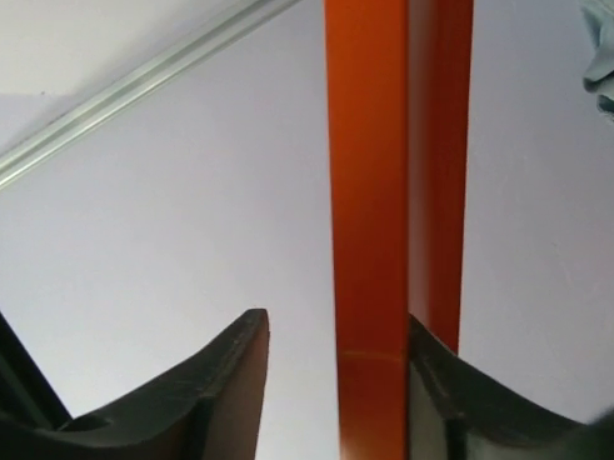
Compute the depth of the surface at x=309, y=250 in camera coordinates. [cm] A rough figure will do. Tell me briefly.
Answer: From the lens, the surface at x=309, y=250 is about 71 cm away.
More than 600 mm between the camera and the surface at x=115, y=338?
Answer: yep
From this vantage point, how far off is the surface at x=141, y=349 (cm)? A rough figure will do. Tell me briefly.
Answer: The surface at x=141, y=349 lies at roughly 80 cm from the camera.
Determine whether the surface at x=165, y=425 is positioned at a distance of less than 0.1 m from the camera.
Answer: yep
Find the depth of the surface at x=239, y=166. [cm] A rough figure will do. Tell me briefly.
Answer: The distance from the camera to the surface at x=239, y=166 is 70 cm.
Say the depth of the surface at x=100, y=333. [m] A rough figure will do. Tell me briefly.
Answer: From the viewpoint of this photo, the surface at x=100, y=333 is 0.80 m away.
